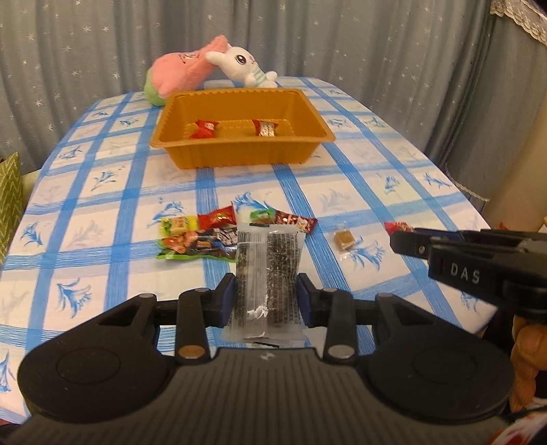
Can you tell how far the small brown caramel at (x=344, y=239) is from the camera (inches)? Around 11.6 inches.
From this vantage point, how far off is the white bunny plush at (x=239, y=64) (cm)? Around 52.8 centimetres.
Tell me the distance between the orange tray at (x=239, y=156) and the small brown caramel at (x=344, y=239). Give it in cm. Around 19.9 centimetres.
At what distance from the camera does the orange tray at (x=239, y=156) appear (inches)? Around 15.1 inches.
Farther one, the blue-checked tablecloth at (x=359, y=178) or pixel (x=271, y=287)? The blue-checked tablecloth at (x=359, y=178).
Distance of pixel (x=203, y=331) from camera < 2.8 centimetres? Nope.
